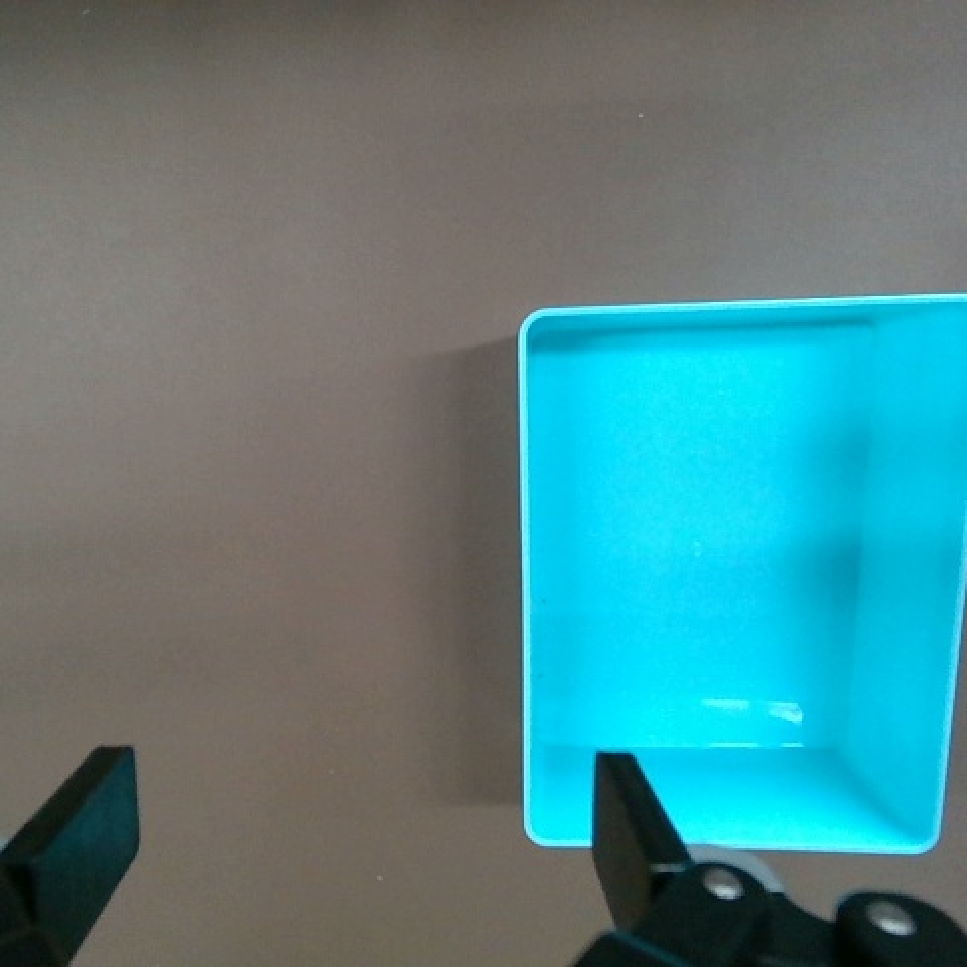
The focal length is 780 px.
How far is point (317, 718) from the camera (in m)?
0.576
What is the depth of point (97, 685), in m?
0.587
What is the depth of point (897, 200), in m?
0.479
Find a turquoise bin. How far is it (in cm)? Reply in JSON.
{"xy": [748, 472], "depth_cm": 51.4}
